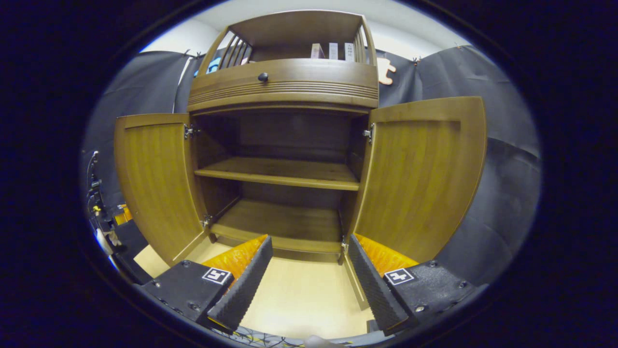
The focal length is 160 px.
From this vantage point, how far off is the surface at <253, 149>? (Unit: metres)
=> About 0.681 metres.
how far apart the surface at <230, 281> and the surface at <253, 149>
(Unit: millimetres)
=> About 695 millimetres.
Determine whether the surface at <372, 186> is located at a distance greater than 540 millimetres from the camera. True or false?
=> False
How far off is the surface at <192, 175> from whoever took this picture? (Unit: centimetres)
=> It's 40.0 centimetres away.
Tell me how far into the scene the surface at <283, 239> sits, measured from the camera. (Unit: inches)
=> Roughly 19.9 inches from the viewpoint.
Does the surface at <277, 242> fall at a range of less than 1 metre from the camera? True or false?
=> True
